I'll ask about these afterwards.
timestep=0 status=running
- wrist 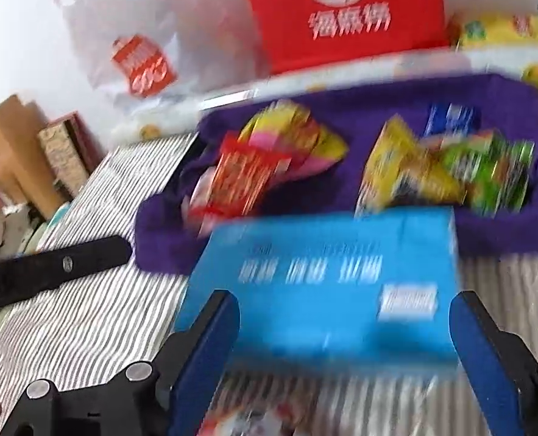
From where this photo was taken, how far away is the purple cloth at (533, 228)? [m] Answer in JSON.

{"result_m": 0.192}

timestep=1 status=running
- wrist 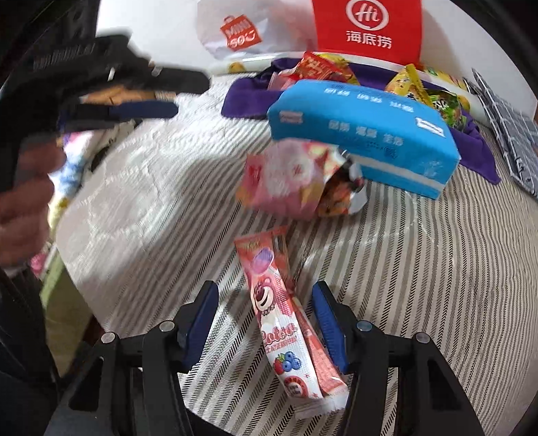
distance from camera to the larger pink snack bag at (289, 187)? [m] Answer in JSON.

{"result_m": 0.110}

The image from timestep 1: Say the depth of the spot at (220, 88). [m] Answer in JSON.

{"result_m": 0.375}

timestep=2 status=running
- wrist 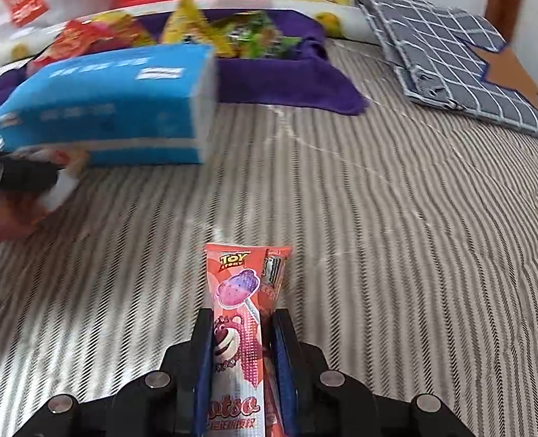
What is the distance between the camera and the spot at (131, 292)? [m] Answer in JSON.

{"result_m": 0.142}

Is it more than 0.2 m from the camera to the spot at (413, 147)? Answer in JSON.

{"result": true}

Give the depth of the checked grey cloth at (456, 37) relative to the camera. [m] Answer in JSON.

{"result_m": 0.370}

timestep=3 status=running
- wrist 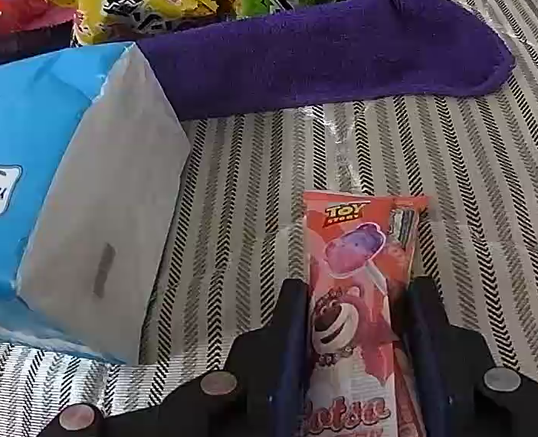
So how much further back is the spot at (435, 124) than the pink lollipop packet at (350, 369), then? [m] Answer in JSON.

{"result_m": 0.064}

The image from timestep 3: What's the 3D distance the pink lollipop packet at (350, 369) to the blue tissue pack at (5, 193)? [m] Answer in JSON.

{"result_m": 0.090}

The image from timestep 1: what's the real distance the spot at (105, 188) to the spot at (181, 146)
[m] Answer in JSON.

{"result_m": 0.135}

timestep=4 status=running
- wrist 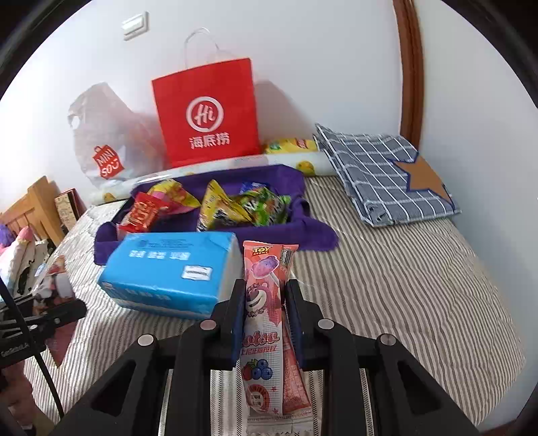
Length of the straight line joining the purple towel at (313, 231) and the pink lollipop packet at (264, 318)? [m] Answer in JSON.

{"result_m": 0.186}

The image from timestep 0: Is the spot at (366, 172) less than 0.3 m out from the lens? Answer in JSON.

{"result": true}

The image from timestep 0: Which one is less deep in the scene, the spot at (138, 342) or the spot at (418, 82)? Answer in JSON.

{"result": "spot at (138, 342)"}

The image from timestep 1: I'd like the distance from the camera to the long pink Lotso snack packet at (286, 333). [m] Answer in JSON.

{"result_m": 0.095}

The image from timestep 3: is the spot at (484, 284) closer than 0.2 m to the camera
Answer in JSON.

{"result": true}

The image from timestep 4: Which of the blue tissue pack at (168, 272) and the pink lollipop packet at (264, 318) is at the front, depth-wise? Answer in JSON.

{"result": "pink lollipop packet"}

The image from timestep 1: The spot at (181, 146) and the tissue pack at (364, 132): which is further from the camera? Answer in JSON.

{"result": "spot at (181, 146)"}

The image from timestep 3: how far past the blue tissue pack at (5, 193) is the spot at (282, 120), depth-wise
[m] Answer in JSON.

{"result_m": 0.078}

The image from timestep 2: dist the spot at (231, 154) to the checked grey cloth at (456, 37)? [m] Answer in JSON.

{"result_m": 0.423}

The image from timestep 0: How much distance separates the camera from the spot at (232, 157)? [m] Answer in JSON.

{"result_m": 0.281}

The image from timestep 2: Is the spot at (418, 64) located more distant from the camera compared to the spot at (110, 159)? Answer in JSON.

{"result": true}

